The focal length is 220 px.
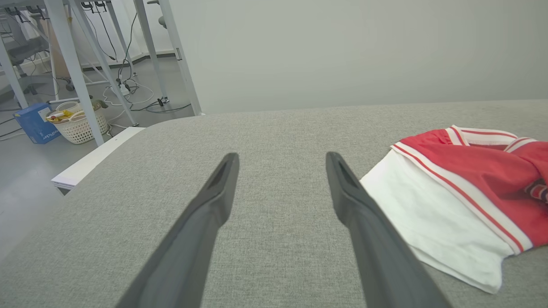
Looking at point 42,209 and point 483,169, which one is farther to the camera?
point 42,209

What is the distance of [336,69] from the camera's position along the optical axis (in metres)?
0.606

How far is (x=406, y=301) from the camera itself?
50 mm

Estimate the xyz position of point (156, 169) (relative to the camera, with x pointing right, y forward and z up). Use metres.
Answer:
(-0.169, 0.313, -0.022)

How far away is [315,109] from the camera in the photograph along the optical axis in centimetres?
43.5

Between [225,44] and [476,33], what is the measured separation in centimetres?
65.1

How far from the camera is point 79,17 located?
0.949 metres

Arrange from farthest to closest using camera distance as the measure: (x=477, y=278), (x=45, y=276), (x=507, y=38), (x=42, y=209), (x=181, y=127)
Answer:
(x=42, y=209), (x=507, y=38), (x=181, y=127), (x=45, y=276), (x=477, y=278)

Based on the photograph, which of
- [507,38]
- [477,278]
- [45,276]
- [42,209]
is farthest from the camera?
[42,209]

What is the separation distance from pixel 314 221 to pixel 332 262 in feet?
0.134

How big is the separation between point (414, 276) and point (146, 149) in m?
0.407

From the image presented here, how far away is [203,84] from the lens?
679 mm

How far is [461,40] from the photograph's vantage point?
1.724 ft

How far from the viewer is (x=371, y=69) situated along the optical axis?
595 mm

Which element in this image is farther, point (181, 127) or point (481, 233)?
point (181, 127)

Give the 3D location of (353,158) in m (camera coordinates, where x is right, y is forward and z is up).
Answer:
(0.103, 0.283, -0.006)

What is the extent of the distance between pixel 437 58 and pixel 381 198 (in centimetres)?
55.5

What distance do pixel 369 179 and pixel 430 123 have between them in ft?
0.619

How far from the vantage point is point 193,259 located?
2.48 inches

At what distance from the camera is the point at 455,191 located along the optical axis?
20.9cm

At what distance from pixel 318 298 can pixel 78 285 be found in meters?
0.212

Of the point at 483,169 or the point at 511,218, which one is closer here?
the point at 511,218

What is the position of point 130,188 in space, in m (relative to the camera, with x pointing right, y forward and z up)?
(-0.191, 0.287, -0.046)
